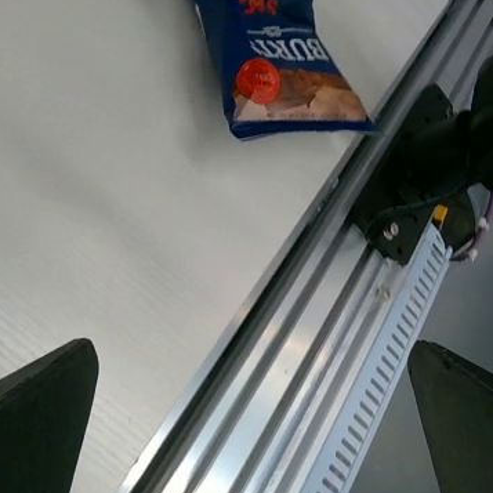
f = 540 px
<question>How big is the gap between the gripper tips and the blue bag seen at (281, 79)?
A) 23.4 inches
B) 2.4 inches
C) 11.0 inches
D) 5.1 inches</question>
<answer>C)</answer>
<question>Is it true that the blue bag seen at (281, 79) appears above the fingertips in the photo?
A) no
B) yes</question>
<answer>B)</answer>
